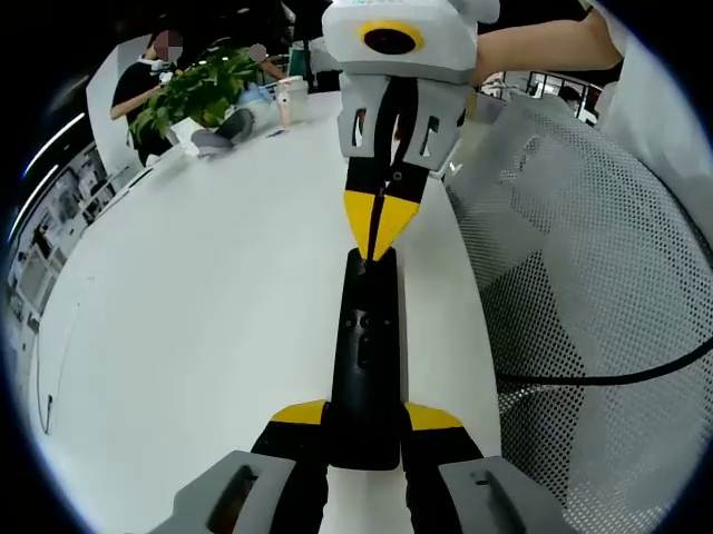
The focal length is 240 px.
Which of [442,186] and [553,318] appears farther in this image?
[442,186]

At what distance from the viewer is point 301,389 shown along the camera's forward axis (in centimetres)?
13.0

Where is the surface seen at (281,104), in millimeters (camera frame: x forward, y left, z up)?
(404, 212, 441)

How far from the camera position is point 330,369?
13.9 centimetres

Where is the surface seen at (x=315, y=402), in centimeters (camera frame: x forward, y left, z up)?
(10.5, 2.7, -5.6)

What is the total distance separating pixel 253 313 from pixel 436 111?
184 millimetres

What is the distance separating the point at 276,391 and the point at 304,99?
0.627m

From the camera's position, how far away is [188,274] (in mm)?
186

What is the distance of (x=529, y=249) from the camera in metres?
0.185

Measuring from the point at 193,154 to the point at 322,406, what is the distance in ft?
2.407

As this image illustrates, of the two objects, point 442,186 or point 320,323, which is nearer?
point 320,323

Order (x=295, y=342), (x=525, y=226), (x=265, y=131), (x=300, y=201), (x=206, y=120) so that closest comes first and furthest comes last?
(x=295, y=342) → (x=525, y=226) → (x=300, y=201) → (x=206, y=120) → (x=265, y=131)

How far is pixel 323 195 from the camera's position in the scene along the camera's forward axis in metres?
0.254

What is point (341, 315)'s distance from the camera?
0.486 feet

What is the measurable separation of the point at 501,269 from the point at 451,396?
0.149 meters

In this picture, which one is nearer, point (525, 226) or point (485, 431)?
point (485, 431)

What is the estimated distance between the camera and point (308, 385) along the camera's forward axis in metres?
0.132

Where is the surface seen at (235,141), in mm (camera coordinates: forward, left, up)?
(425, 330, 360)

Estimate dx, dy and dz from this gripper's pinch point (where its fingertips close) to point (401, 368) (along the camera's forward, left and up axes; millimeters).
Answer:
(14, -22, 1)

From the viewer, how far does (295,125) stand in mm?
487

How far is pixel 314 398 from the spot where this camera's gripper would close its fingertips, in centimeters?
3.4

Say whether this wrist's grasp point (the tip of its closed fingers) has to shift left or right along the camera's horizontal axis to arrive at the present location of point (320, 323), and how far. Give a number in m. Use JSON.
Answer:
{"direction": "left", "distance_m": 0.031}

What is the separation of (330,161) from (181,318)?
0.289 metres

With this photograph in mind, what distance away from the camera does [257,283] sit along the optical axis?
0.179 m

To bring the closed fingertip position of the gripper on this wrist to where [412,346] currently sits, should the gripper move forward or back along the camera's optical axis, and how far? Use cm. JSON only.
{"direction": "forward", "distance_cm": 2.3}

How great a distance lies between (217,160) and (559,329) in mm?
627

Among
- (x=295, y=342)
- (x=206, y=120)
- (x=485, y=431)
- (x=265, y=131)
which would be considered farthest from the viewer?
(x=265, y=131)
